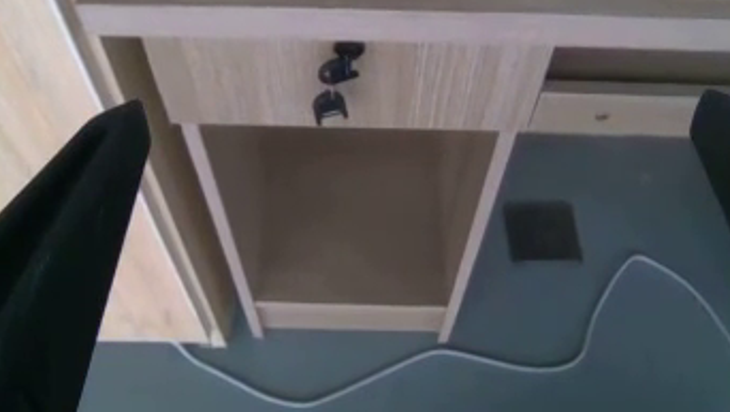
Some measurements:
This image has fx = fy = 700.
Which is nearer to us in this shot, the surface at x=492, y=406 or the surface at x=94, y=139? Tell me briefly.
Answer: The surface at x=94, y=139 is in front.
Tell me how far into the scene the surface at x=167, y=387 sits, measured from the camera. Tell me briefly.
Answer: 99.1 centimeters.
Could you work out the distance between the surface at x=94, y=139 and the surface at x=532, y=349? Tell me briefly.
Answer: They're about 99.4 centimeters apart.
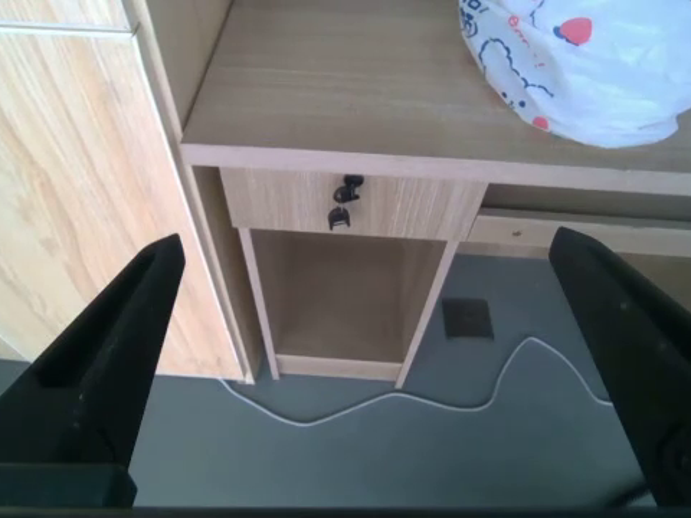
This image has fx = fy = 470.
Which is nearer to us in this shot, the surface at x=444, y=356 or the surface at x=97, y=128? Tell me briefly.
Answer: The surface at x=97, y=128 is in front.
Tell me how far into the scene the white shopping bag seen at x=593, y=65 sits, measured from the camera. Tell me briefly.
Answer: 42.9 centimeters.
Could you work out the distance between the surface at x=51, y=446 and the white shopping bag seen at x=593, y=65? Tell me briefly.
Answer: They're about 48.5 centimeters apart.
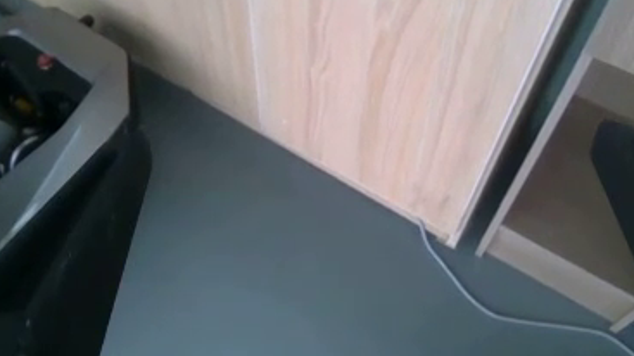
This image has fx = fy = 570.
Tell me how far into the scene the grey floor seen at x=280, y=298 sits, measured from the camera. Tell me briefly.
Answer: 102.9 centimeters.
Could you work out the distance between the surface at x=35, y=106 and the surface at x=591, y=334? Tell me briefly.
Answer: They're about 107.2 centimeters apart.
